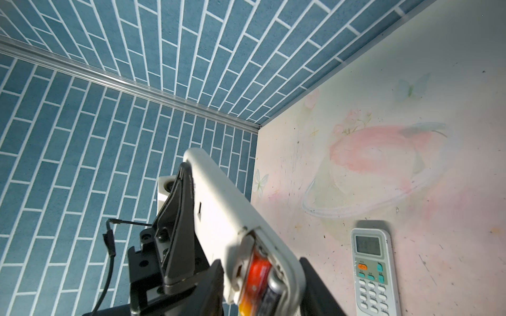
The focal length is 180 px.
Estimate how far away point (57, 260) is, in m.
0.48
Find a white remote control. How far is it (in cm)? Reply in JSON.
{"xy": [376, 293], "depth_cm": 24.1}
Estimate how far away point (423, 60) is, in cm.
26.0
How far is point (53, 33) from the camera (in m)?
0.45
